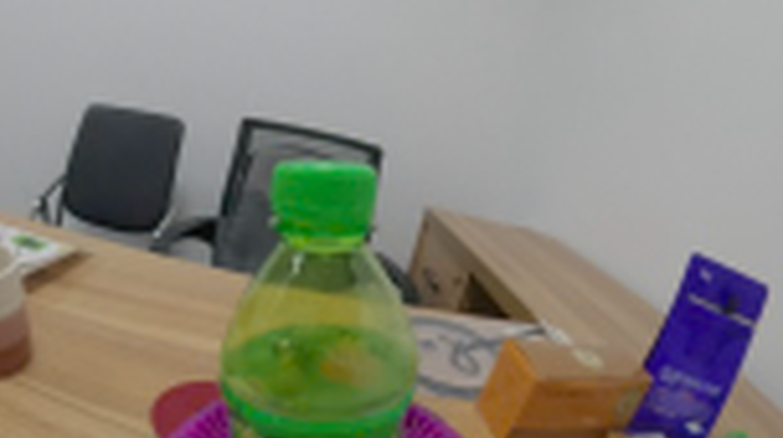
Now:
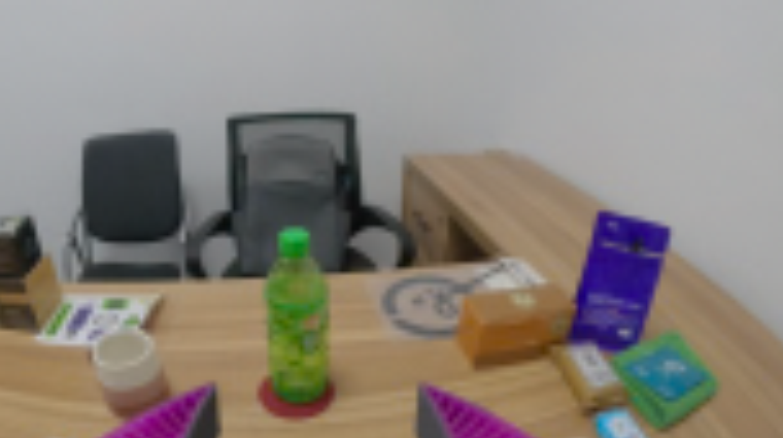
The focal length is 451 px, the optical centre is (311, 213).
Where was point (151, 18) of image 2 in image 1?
[195, 0]
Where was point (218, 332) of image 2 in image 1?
[137, 309]
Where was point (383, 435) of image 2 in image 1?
out of view
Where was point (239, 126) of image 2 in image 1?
[253, 129]
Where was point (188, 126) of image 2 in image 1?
[197, 126]
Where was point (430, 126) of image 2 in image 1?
[458, 190]
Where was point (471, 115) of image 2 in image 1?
[504, 189]
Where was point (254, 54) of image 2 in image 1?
[291, 65]
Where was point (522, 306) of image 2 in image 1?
[588, 366]
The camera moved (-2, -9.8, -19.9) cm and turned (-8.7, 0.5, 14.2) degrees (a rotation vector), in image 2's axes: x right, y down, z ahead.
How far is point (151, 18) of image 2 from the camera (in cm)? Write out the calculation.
Match in image 1: (195, 0)
Lens distortion: too large to triangulate
Depth by eye ≈ 149.6 cm
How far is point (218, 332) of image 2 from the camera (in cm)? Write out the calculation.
Match in image 1: (137, 309)
Lens distortion: too large to triangulate
Depth by eye ≈ 61.5 cm
